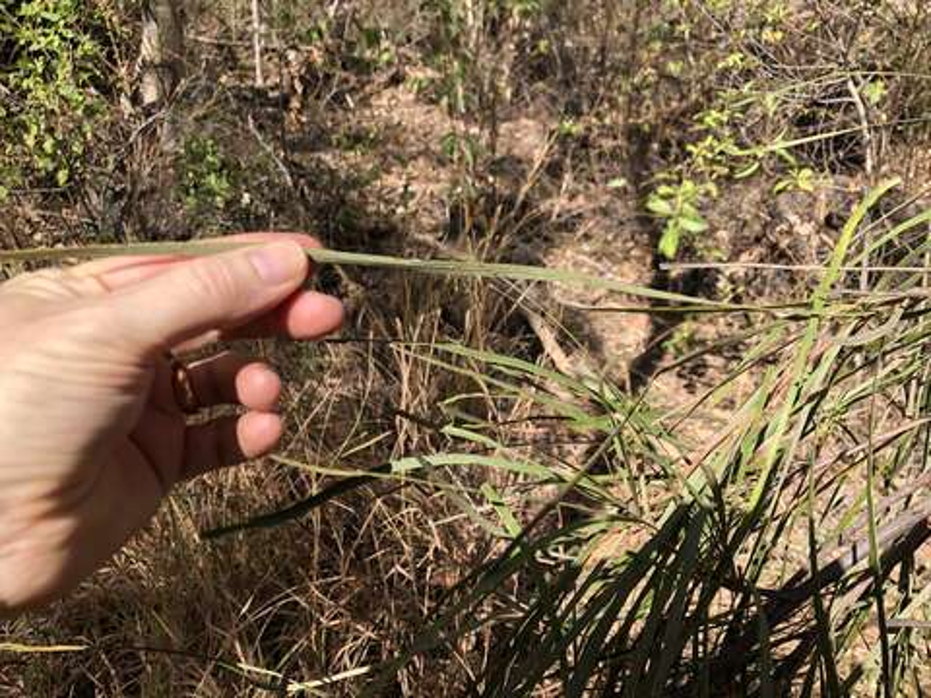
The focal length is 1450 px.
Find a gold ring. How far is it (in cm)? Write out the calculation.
Pixel: (183, 386)
Endpoints: (171, 353), (192, 413)
Apparent span = √((192 - 171)² + (413 - 353)²) = 64 px
Physical span ≈ 1.9 cm
Distance from the camera = focal length · physical span / apparent span = 1450 · 1.9 / 64 = 43.0 cm
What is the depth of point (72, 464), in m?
0.39
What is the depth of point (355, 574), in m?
0.60
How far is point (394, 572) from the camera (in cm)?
59.6
